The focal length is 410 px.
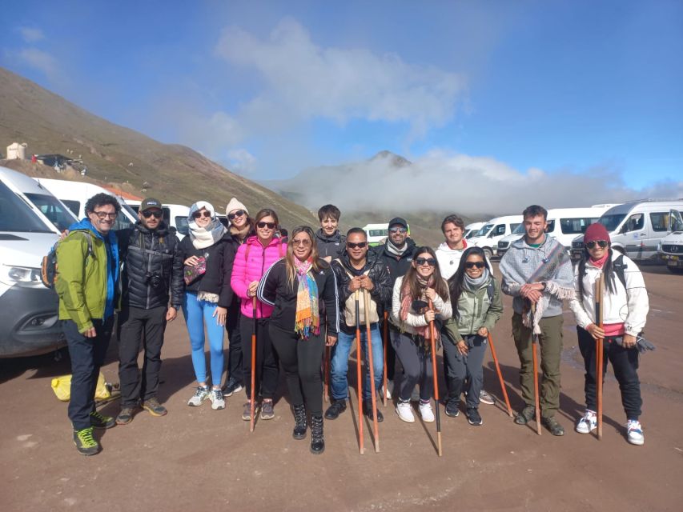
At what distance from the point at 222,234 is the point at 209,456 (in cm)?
220

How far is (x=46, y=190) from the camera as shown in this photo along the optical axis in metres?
7.23

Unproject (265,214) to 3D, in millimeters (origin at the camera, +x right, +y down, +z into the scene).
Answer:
(-777, -430, 4141)

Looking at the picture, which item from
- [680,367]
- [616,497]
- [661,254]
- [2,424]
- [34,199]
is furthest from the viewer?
[661,254]

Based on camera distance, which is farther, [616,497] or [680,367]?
[680,367]

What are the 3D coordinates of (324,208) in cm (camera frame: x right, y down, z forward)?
(-21, -61, 515)

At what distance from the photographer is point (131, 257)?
400cm

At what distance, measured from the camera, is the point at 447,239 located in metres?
4.71

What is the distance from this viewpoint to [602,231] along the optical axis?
12.6 ft

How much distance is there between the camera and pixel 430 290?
4035 millimetres

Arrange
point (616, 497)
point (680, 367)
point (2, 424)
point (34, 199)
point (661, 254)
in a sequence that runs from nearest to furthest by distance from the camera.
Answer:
1. point (616, 497)
2. point (2, 424)
3. point (680, 367)
4. point (34, 199)
5. point (661, 254)

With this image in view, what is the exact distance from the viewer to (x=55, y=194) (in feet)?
37.8

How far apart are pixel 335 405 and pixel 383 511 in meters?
1.55

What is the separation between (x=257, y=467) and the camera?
333cm

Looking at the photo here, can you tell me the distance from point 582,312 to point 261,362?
324 cm

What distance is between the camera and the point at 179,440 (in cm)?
375

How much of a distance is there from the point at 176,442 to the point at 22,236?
3.47 meters

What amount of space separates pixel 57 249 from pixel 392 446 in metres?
3.40

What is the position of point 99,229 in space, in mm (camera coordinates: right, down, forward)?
(-2203, -244, 3691)

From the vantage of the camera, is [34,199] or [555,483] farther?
[34,199]

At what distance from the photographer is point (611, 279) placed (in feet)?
12.2

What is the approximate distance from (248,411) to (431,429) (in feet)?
6.21
